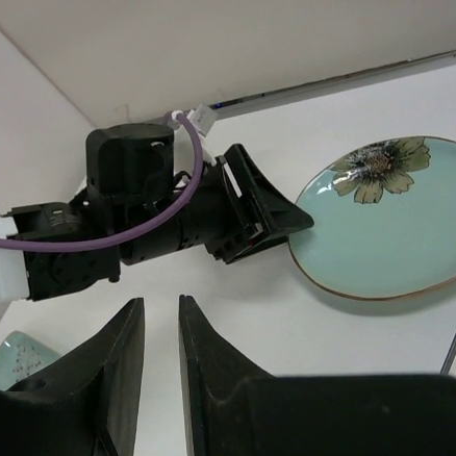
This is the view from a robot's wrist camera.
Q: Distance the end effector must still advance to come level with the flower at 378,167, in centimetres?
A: ~27.9 centimetres.
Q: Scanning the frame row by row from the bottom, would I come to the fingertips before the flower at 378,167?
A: Yes.
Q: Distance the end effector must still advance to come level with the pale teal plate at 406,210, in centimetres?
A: ~21.1 centimetres.
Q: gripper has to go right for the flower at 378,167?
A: Yes.
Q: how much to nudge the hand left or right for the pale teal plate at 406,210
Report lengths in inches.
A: 9.3 inches to the right.
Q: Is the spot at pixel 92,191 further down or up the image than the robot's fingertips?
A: Up.
